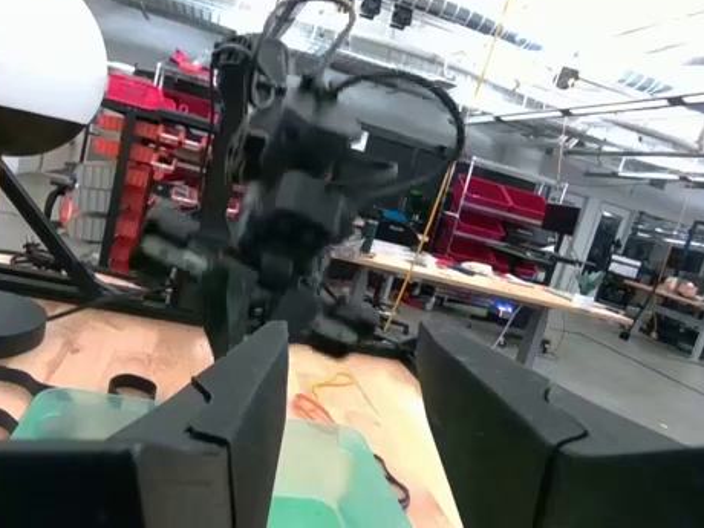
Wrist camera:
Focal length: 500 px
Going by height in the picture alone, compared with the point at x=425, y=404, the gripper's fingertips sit higher.
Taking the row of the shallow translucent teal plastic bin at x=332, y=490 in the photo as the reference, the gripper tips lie above it.
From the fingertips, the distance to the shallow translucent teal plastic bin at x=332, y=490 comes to 14.3 in.
